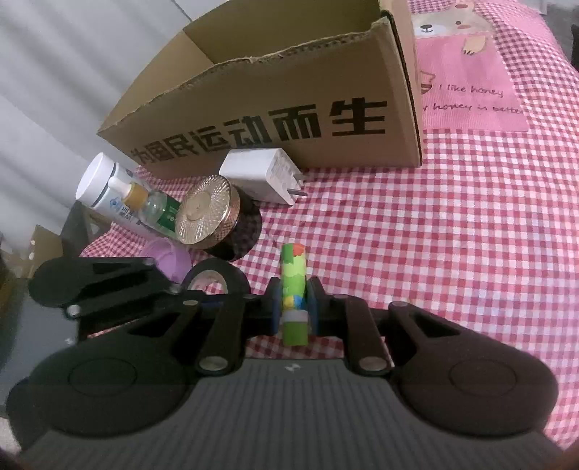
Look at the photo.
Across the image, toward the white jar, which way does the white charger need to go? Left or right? left
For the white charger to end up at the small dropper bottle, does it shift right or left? left
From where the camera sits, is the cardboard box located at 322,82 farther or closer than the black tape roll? closer
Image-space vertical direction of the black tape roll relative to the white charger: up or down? down
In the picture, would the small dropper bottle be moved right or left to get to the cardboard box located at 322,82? right
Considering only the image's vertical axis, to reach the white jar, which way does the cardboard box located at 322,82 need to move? down
